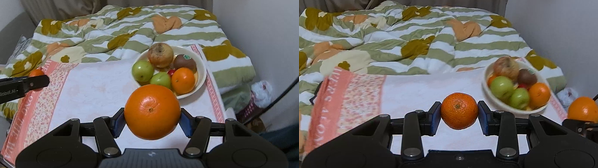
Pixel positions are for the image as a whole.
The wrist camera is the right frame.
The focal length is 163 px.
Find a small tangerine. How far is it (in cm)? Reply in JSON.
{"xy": [459, 111], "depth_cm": 13.1}
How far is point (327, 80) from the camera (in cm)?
34.3
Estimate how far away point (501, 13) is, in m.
1.49
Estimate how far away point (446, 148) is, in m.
0.30
